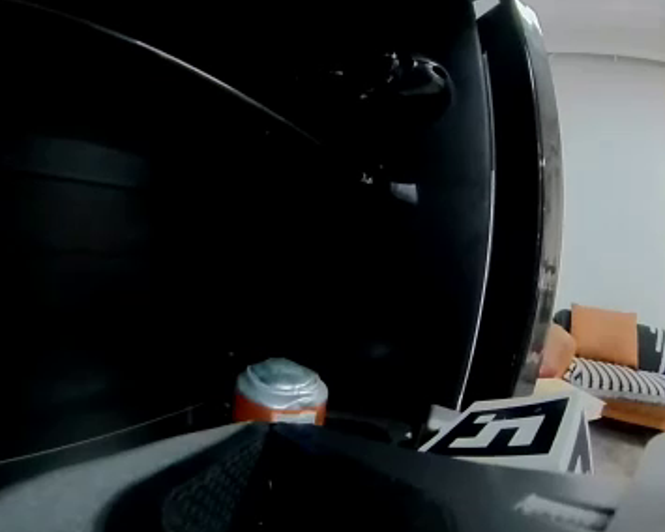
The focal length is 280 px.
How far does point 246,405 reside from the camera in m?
0.168

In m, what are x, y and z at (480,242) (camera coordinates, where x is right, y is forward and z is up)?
(0.110, 0.208, 0.018)

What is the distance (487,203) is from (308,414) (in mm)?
197

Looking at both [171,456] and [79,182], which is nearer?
[171,456]

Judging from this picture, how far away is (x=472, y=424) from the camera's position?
0.115m

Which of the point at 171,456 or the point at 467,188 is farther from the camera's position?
the point at 467,188

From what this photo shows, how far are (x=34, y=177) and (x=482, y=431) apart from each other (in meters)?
0.374

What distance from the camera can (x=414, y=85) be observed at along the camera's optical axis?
188 millimetres

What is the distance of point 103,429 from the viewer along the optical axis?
0.212m

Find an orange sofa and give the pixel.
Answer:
(602, 338)

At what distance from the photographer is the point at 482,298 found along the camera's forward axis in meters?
0.216

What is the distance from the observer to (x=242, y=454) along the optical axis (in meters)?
0.082

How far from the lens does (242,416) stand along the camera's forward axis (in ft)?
0.559

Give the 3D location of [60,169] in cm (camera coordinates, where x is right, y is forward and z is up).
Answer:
(-25.3, 18.9, 10.1)

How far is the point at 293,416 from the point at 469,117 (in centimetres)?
24.6

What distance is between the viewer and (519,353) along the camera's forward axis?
0.219 meters

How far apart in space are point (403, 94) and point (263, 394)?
230 millimetres
